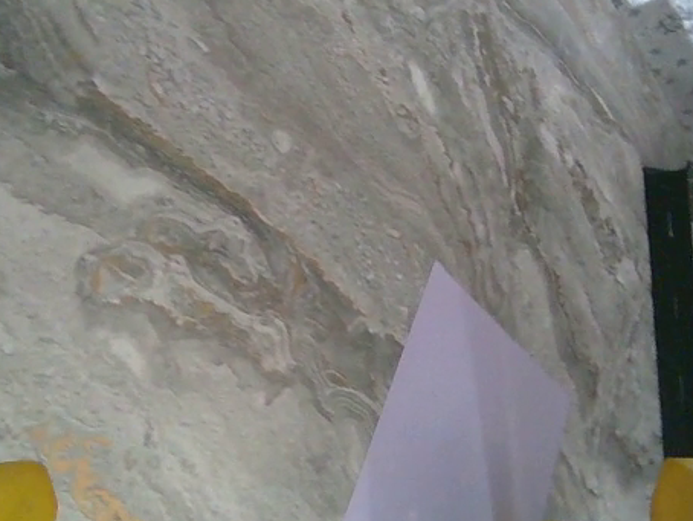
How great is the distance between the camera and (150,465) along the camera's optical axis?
0.220 metres

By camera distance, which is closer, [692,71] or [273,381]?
[273,381]

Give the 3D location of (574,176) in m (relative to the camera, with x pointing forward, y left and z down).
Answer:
(0.486, -0.185, -0.068)

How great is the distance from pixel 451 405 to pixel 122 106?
24.2cm

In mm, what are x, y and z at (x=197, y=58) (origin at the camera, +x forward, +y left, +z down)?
(244, 61, -82)

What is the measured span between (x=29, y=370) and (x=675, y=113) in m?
0.712

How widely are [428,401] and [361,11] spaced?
0.214 m

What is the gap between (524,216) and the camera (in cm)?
42.4

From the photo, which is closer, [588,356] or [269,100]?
[269,100]

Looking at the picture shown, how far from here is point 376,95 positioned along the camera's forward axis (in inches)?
12.62

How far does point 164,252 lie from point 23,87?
7.3 centimetres

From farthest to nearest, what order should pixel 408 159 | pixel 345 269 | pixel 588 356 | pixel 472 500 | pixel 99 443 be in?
pixel 588 356 > pixel 472 500 > pixel 408 159 > pixel 345 269 > pixel 99 443

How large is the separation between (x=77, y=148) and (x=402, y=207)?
0.175 meters

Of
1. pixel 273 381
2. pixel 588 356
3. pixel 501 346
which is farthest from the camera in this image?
pixel 588 356

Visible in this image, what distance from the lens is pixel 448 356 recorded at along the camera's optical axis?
1.158 feet

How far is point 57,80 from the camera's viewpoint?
8.04 inches

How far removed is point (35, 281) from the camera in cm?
19.6

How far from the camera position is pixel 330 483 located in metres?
0.282

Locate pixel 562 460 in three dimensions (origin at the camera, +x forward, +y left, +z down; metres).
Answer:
(0.446, -0.162, 0.150)

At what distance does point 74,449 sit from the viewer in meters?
0.201

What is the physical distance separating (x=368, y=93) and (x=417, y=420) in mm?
178

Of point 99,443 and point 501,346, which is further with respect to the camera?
point 501,346

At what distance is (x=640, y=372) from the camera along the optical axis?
564mm
